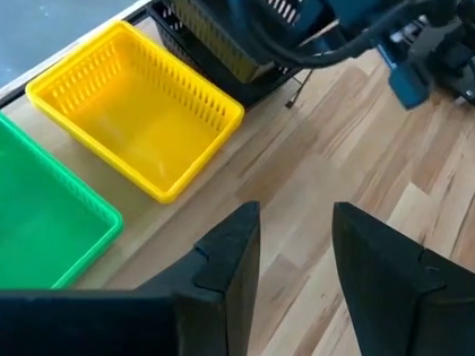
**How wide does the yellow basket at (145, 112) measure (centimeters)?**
15.7 centimeters.

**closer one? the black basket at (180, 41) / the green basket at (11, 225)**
The green basket.

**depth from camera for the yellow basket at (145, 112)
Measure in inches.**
15.1 inches.

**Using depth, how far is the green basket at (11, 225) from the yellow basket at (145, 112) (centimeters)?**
15.8 centimeters.

